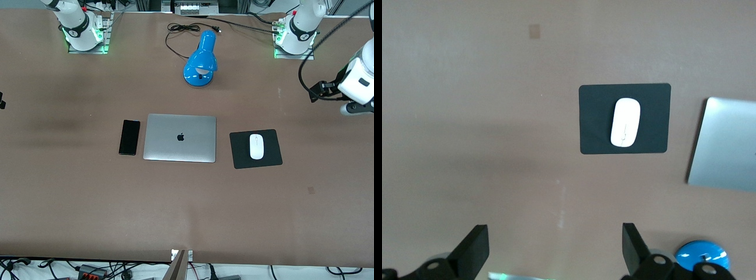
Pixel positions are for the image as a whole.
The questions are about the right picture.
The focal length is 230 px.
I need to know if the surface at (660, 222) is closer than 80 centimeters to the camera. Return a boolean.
true

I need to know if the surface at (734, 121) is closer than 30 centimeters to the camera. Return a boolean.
false

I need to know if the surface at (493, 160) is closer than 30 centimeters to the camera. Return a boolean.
false

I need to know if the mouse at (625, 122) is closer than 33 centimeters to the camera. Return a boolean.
false

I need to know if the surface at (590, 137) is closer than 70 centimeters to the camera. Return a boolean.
true

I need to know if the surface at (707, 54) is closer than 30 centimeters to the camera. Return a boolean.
false

